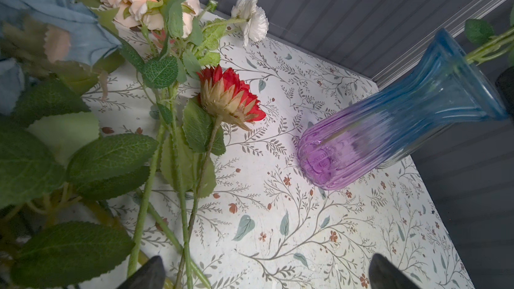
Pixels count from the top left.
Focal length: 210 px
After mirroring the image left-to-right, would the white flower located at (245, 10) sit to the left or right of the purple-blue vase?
right
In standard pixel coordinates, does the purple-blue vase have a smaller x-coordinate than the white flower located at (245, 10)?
no
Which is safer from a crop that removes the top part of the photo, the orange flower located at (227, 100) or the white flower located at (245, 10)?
the orange flower
